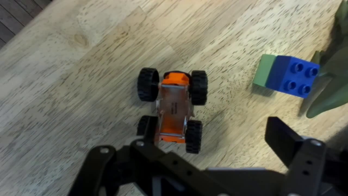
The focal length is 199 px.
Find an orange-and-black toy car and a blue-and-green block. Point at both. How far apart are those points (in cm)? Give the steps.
Orange-and-black toy car: pixel (174, 111), depth ≈ 16.5 cm
Blue-and-green block: pixel (288, 73), depth ≈ 17.2 cm
Difference across the image ≈ 10.3 cm
Depth difference = 17.2 - 16.5 = 0.7 cm
Distance = sqrt(difference across the image^2 + depth difference^2) = sqrt(10.3^2 + 0.7^2) = 10.3 cm
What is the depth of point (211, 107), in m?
0.210
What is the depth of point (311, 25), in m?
0.207
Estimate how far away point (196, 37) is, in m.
0.185
